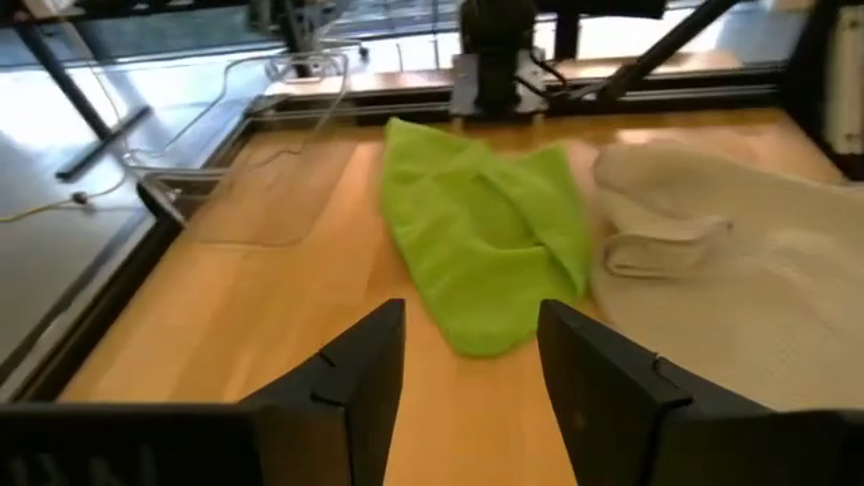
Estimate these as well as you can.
what side of the cloth located at (726, 277) is the gripper on, horizontally speaking, in this image?
Left
If the gripper travels 20 in the way it's pointing, do its fingertips pass the point level with the cloth located at (726, 277)?
Yep
From the camera's view, to reach the cloth located at (726, 277), which way must the green towel located at (483, 213) travel horizontally?
Right
Would advancing the gripper 6.3 in along its pointing direction leave the fingertips short of the point level with the green towel located at (483, 213)?
Yep
